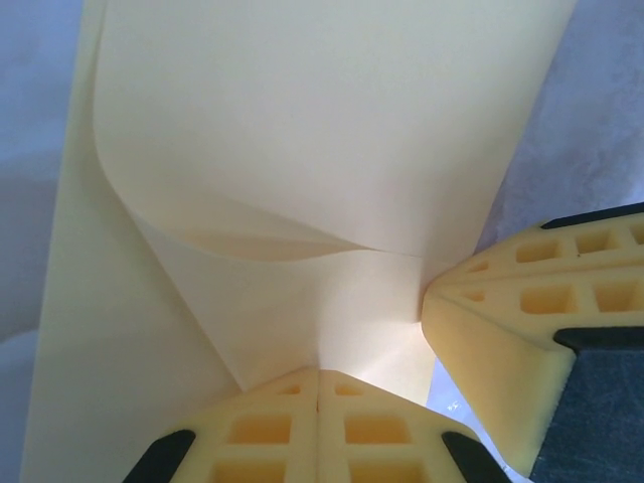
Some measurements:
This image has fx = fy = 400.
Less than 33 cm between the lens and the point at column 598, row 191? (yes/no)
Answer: Yes
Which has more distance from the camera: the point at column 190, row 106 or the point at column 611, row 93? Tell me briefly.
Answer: My answer is the point at column 611, row 93.
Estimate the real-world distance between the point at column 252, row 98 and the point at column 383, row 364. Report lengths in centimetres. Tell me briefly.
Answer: Somewhere around 7.6 cm.
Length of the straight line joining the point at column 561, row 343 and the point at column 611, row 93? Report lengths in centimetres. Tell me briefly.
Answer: Best guess: 9.9 cm.
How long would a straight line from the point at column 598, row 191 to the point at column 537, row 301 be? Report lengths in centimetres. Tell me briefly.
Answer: It's about 8.7 cm.
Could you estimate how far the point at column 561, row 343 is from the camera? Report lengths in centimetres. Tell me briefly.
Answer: About 6.0 cm from the camera.
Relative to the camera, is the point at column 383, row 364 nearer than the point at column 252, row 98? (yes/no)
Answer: No
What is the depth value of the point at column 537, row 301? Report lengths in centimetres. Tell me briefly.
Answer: Its depth is about 7.5 cm.
